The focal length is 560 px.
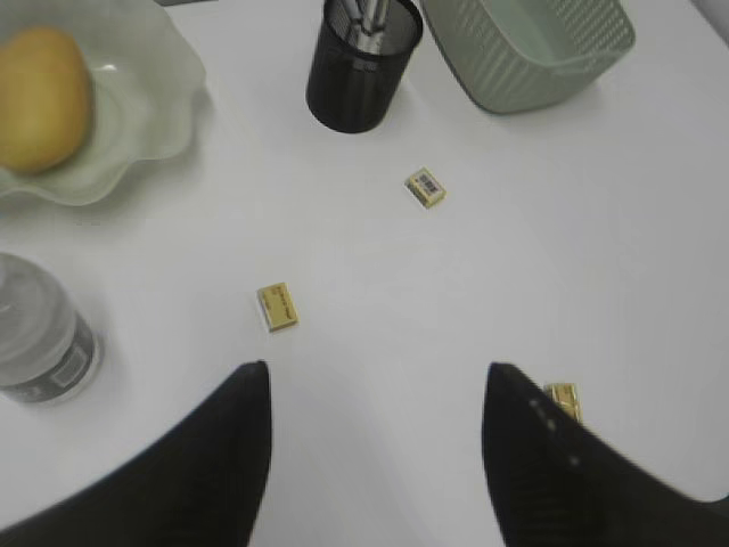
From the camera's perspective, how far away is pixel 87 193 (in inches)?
15.91

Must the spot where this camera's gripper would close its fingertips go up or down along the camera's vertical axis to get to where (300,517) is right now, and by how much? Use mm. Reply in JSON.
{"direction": "down", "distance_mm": 138}

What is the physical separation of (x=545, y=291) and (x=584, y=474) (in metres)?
0.432

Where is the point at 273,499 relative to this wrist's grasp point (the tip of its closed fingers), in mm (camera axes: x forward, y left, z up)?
(251, 62, -127)

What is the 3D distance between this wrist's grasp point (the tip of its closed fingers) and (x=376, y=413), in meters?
0.302

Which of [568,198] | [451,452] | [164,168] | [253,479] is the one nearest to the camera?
[253,479]

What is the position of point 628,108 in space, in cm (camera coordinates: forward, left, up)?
(61.1, -28.5, 15.6)

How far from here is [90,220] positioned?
42.0cm

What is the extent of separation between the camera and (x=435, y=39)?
58.8cm

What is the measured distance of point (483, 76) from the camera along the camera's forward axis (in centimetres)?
53.0

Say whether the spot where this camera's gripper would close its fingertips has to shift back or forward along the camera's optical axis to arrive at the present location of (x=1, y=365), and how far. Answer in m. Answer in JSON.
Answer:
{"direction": "forward", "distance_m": 0.157}

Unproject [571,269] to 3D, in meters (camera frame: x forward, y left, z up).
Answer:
(0.507, -0.186, -0.015)

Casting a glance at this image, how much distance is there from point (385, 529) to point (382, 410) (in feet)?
0.253

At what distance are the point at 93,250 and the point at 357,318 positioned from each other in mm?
200

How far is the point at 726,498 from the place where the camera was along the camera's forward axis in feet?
1.484

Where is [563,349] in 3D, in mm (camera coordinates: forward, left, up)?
(470, -166, -81)

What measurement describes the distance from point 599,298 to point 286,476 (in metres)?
0.309

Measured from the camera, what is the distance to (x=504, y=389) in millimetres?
103

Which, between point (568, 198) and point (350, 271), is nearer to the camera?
point (350, 271)

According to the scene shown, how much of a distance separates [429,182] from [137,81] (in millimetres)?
262

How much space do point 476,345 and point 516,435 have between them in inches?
14.32

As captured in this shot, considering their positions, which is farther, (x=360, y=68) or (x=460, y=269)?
(x=460, y=269)

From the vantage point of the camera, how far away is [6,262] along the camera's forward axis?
0.249 m

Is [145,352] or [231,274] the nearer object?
[145,352]

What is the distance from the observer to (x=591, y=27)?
22.69 inches

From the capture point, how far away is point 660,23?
0.686 meters

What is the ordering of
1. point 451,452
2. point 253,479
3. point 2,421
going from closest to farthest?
point 253,479 → point 2,421 → point 451,452
